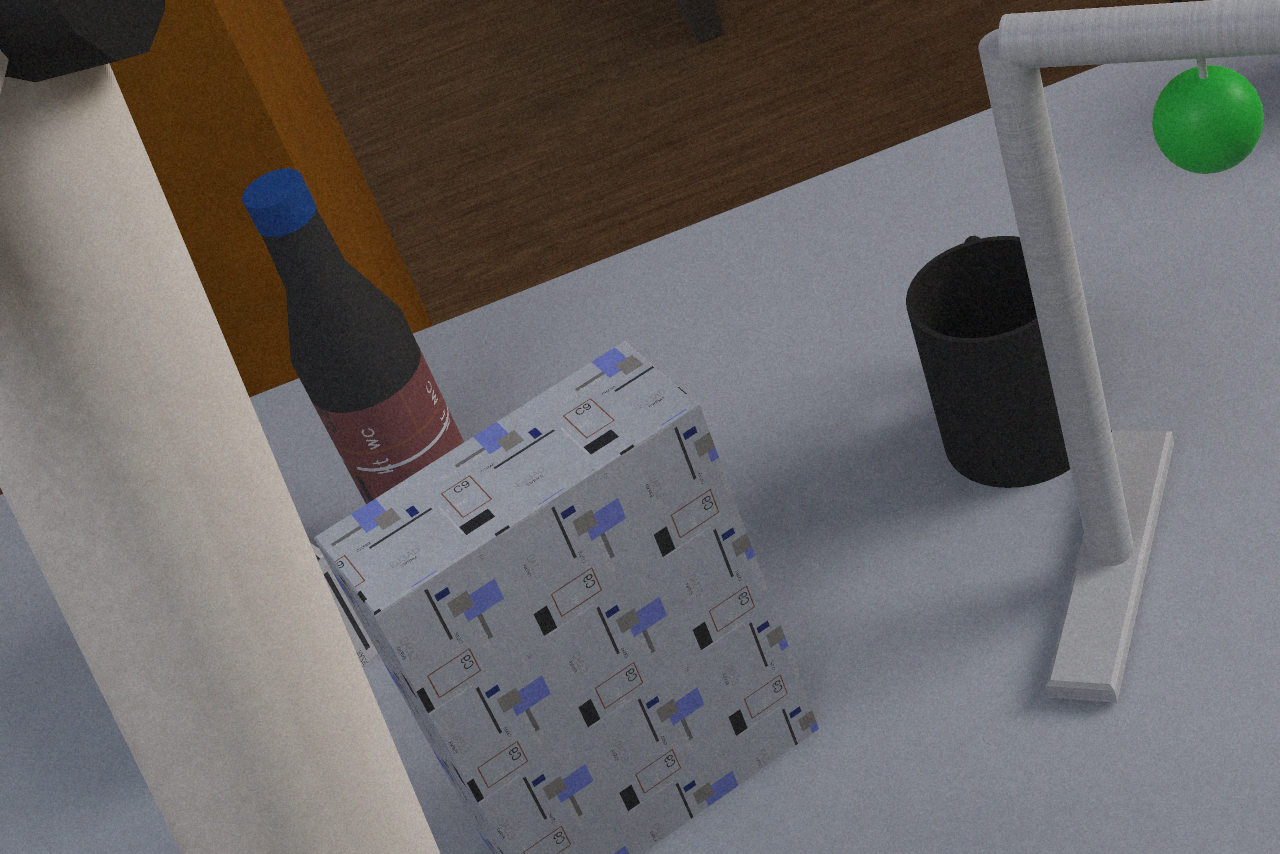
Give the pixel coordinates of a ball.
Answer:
[1208, 120]

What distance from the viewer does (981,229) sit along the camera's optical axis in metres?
1.170

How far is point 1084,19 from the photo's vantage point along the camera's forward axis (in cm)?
75.4

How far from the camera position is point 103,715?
108.6 centimetres

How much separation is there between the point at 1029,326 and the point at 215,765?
499 millimetres

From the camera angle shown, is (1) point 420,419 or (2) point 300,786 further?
(1) point 420,419

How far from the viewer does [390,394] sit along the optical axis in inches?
40.18

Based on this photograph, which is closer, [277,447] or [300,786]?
[300,786]

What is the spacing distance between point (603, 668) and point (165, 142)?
3.706ft

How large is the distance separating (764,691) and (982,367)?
0.186m

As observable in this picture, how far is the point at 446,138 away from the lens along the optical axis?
3.111 meters

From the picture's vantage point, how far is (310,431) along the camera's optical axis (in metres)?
1.214

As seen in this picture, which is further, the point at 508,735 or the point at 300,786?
the point at 508,735

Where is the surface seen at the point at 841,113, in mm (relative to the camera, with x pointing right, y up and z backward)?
(276, 430, -2856)

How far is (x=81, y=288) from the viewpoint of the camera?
513 millimetres

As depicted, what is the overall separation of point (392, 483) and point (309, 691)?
0.476 meters

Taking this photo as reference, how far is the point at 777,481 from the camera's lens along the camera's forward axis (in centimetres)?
106.8

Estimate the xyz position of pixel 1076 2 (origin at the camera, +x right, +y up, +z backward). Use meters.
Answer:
(0.605, 0.588, -2.888)

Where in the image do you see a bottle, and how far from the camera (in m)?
[350, 345], 1.001 m
